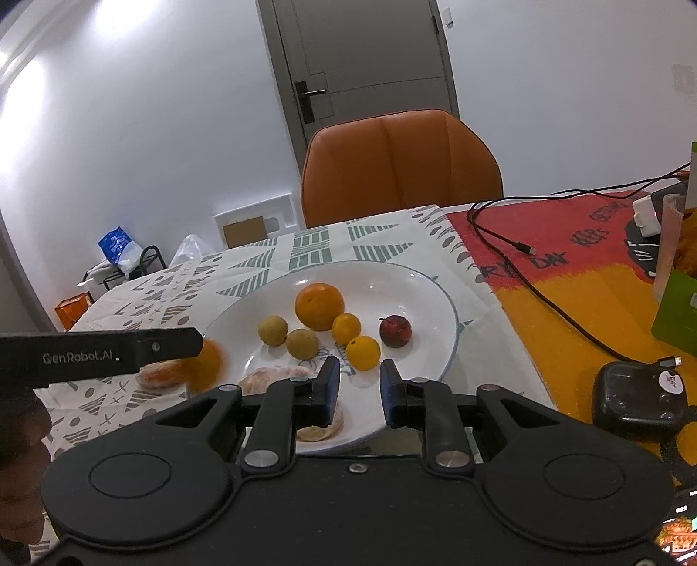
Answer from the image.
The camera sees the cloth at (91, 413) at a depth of 23.9 cm.
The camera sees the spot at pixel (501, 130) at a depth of 113.0 cm.
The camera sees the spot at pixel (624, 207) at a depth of 39.9 cm.
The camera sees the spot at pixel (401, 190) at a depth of 76.5 cm.
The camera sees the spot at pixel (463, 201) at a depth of 73.6 cm.
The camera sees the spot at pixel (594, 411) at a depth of 15.2 cm.
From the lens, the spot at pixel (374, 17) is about 121.3 cm away.
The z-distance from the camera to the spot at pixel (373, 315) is 28.2 cm.
